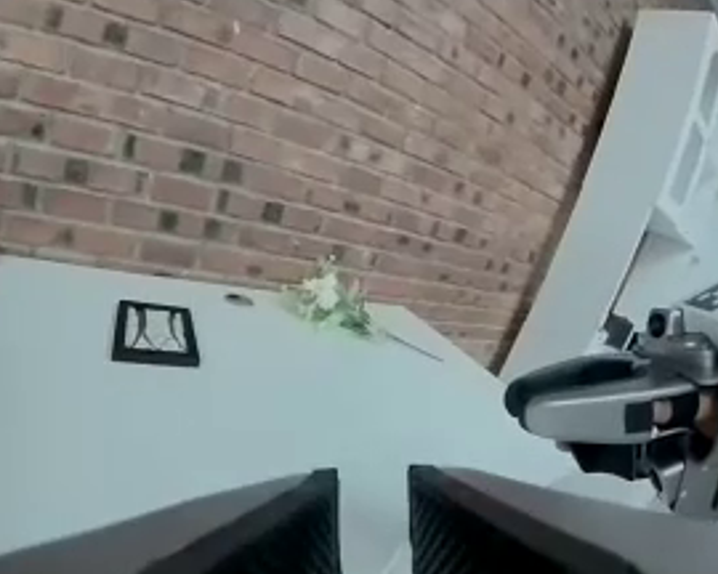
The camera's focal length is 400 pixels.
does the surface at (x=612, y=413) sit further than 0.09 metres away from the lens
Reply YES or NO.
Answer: YES
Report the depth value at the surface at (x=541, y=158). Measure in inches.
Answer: 44.3 inches
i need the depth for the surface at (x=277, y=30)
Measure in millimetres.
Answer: 647 millimetres
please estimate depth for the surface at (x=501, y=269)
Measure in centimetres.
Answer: 123.9 centimetres
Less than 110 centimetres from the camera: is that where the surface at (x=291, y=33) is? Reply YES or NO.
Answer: YES
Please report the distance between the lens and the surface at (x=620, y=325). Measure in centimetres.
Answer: 139.6 centimetres
